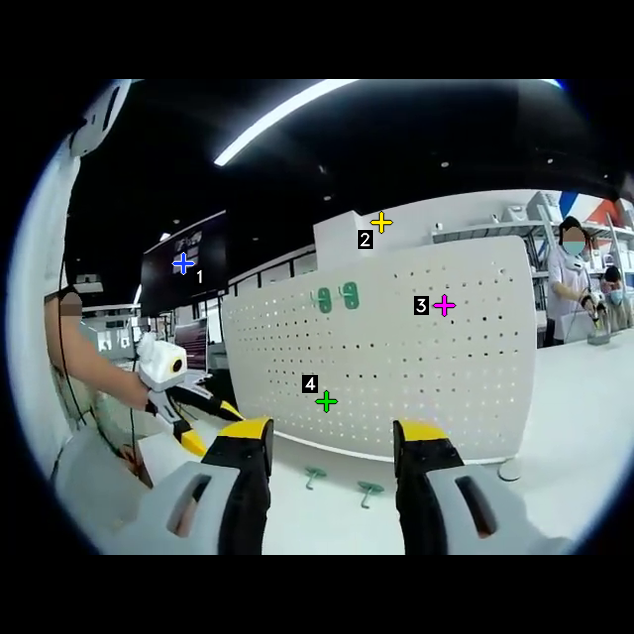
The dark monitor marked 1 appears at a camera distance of 70.3 centimetres.
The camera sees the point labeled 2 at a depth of 275.5 centimetres.
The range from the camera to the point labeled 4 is 39.0 centimetres.
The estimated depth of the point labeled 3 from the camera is 26.9 centimetres.
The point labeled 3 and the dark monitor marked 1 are 91.8 centimetres apart.
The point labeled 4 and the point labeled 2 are 295.8 centimetres apart.
